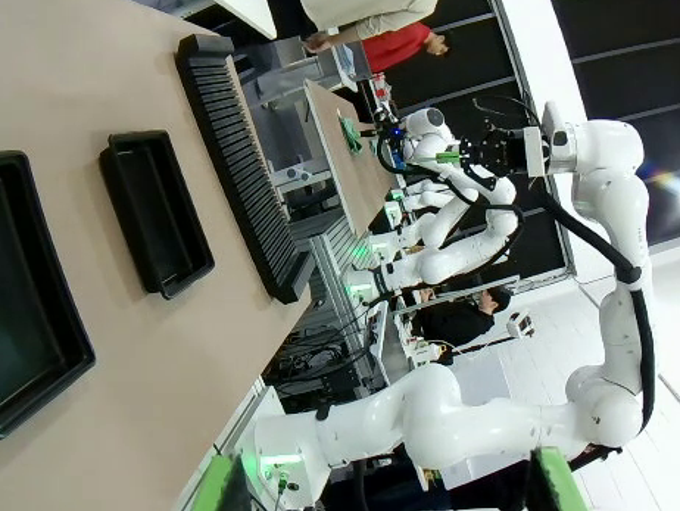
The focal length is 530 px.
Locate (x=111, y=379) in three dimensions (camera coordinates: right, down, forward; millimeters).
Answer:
(-219, 113, 463)

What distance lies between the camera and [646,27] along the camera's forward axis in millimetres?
4289

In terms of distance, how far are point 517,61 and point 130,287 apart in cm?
491.4

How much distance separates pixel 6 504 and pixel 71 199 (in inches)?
11.50

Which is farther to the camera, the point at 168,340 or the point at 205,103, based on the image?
the point at 205,103

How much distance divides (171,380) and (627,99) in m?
5.215

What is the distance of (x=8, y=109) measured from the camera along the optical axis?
1.343 ft

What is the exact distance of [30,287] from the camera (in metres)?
0.391

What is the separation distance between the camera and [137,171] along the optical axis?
24.01 inches

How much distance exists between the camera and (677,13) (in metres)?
4.172

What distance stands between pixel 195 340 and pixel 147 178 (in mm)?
208

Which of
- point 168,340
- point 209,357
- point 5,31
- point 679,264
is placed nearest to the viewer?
point 5,31

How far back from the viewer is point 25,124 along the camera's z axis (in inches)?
16.94

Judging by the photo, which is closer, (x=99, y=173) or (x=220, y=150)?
(x=99, y=173)

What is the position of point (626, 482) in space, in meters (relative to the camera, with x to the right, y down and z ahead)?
(1.651, 1.307, 2.573)

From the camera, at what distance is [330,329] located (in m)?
2.310

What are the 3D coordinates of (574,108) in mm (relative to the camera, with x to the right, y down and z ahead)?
(2207, -1445, 4614)

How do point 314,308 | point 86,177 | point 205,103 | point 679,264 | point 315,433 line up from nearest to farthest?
1. point 86,177
2. point 205,103
3. point 315,433
4. point 314,308
5. point 679,264

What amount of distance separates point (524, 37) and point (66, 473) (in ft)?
16.796

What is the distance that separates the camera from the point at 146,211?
60.7 cm

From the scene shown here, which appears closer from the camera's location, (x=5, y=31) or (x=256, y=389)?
(x=5, y=31)

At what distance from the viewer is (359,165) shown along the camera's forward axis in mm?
2547

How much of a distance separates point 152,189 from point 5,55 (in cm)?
26.4
